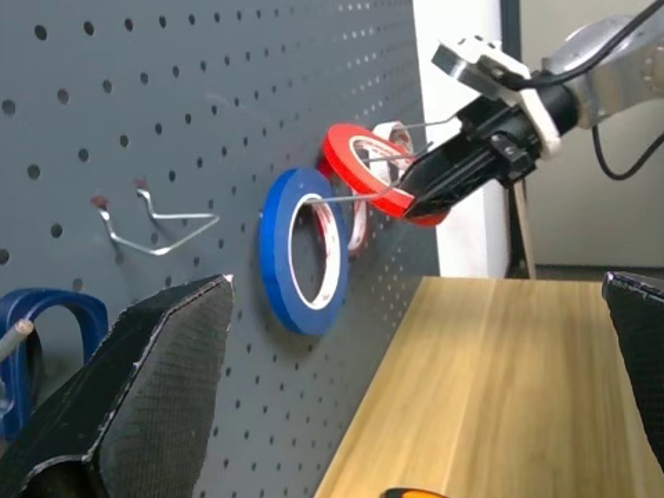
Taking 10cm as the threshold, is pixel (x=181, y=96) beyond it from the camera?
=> yes
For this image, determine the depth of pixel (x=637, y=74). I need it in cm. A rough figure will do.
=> 37cm
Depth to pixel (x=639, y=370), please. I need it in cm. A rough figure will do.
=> 9cm
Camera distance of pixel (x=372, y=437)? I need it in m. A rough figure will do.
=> 0.46m
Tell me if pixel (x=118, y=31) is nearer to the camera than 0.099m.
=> no
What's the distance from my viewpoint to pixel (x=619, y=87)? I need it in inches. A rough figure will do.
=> 15in
